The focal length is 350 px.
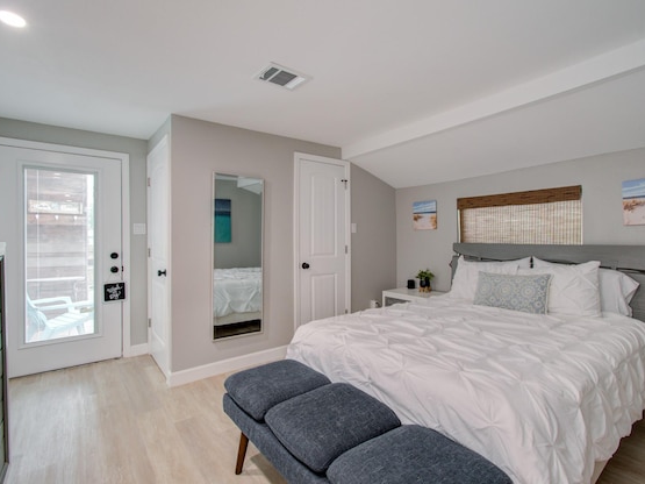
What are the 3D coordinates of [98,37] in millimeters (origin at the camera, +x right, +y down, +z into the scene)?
(-1247, -1134, 1931)

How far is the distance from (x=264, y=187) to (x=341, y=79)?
4.84 ft

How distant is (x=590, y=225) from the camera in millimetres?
3003

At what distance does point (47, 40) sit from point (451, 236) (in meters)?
3.88

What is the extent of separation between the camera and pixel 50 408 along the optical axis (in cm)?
266

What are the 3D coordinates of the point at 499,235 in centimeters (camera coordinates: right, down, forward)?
(188, -7, 367)

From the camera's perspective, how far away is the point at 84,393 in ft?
9.54

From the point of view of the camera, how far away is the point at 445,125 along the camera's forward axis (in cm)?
303

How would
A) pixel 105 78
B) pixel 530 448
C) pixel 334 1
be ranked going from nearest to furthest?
pixel 530 448
pixel 334 1
pixel 105 78

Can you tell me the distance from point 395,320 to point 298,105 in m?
1.89

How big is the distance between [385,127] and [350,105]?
71 cm

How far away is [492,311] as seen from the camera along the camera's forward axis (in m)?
2.82

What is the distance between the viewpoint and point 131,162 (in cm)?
381

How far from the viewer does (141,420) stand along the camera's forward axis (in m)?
2.49

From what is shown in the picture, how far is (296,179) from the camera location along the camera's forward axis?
12.4 feet

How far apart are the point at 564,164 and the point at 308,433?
3.22 meters

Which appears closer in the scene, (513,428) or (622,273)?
(513,428)

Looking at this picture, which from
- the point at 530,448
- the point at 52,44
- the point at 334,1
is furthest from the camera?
the point at 52,44

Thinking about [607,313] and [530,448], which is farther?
[607,313]

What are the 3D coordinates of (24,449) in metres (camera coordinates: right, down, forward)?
(-1.85, 1.29, 2.16)

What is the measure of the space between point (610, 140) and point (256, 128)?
10.0 feet

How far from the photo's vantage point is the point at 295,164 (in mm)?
3775

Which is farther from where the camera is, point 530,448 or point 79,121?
point 79,121
